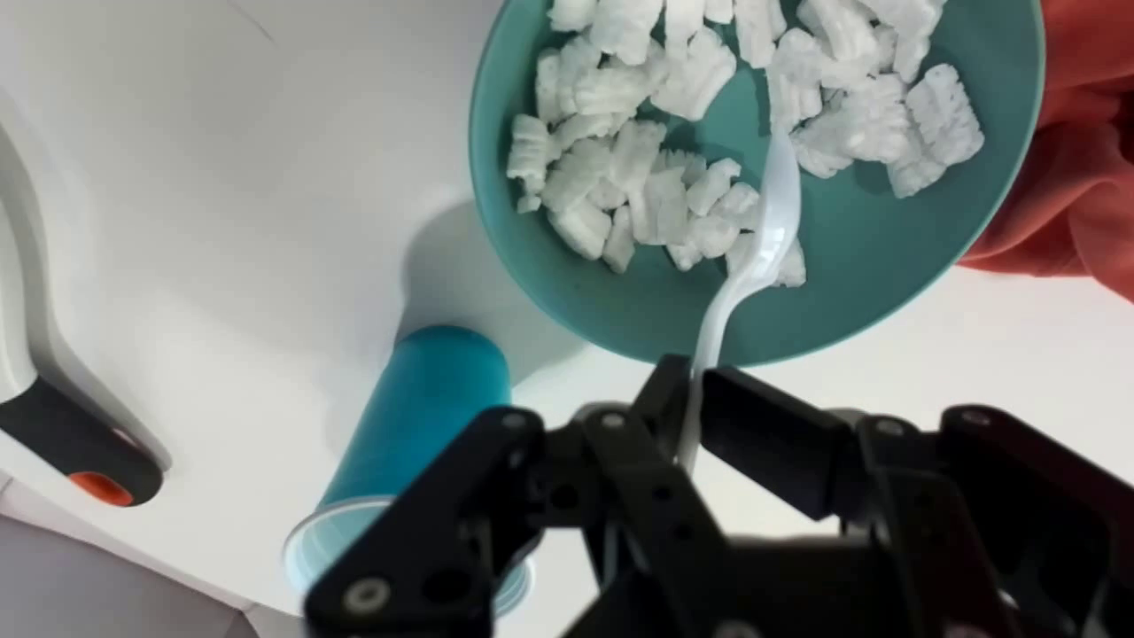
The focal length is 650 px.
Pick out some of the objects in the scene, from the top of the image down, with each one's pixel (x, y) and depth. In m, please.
white foam piece: [547, 83]; 0.221 m
white foam piece: [943, 114]; 0.217 m
white foam piece: [637, 145]; 0.247 m
white foam piece: [532, 149]; 0.220 m
white foam piece: [578, 171]; 0.235 m
white foam piece: [716, 182]; 0.256 m
white foam piece: [665, 191]; 0.254 m
white foam piece: [740, 206]; 0.266 m
red cloth: [1069, 209]; 0.225 m
white foam piece: [585, 228]; 0.250 m
white foam piece: [713, 236]; 0.265 m
white foam piece: [618, 250]; 0.264 m
teal bowl: [869, 252]; 0.256 m
white foam piece: [686, 255]; 0.271 m
blue plastic cup: [435, 381]; 0.286 m

